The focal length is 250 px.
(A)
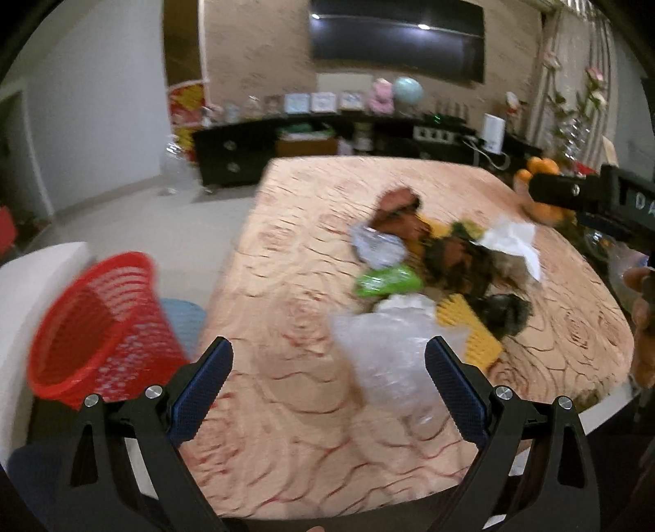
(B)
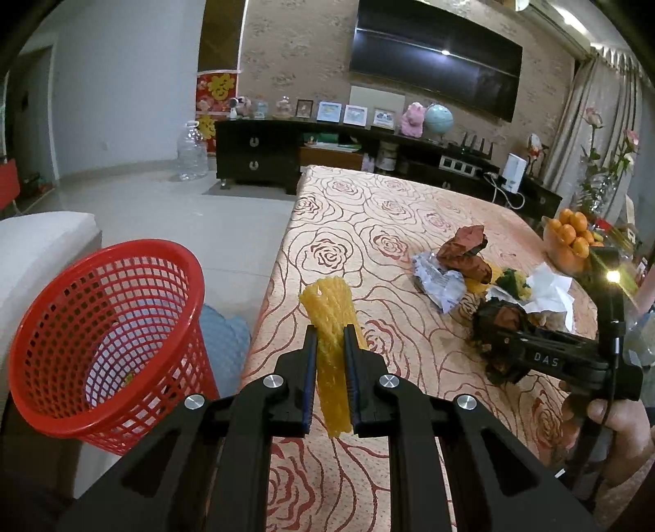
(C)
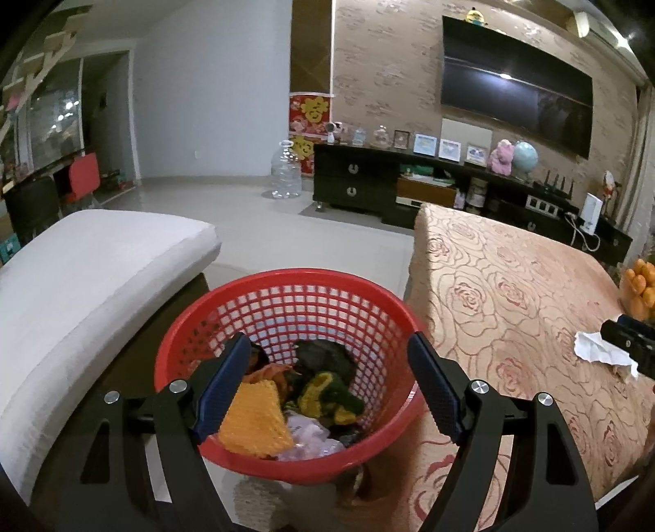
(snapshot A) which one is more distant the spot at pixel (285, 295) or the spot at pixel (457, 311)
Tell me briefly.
the spot at pixel (285, 295)
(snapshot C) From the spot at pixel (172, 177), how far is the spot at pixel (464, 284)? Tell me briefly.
308.7cm or so.
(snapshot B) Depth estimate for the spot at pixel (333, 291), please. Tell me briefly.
Around 13.4cm.
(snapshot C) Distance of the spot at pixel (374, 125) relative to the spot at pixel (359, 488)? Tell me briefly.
About 188.7cm apart.
